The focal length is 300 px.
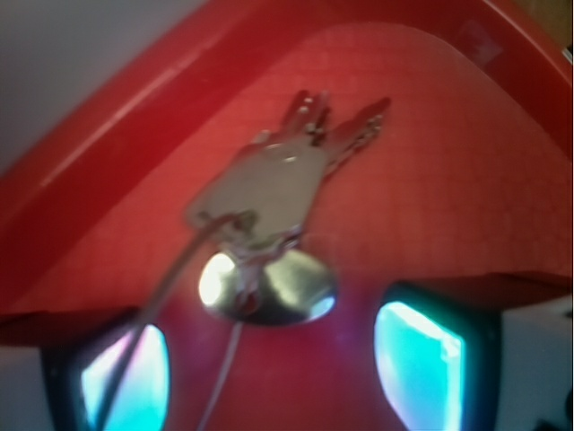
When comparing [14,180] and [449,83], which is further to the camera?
[449,83]

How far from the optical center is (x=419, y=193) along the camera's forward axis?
82 mm

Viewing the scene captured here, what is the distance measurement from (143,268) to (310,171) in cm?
5.0

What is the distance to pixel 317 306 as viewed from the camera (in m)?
0.07

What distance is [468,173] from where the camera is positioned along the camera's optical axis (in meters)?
0.08

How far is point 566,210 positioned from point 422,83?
0.06 m

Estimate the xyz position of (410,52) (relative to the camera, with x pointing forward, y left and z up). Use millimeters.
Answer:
(90, -43, 53)

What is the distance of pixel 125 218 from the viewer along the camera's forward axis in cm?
7.9

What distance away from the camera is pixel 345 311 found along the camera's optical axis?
0.247ft

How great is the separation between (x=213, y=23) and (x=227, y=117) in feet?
0.08

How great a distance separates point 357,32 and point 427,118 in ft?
0.12

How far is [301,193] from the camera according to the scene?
0.202ft

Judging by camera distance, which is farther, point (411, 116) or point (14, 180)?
point (411, 116)

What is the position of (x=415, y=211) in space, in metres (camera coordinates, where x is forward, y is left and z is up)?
(0.081, -0.039, 0.002)

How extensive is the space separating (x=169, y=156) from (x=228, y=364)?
0.06m

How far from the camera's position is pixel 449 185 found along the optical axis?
82 millimetres

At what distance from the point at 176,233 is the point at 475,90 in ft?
0.33

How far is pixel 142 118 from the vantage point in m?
0.07

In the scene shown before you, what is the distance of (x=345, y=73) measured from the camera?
0.09m

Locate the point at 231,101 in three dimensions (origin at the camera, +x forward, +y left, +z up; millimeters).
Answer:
(85, 12, 34)
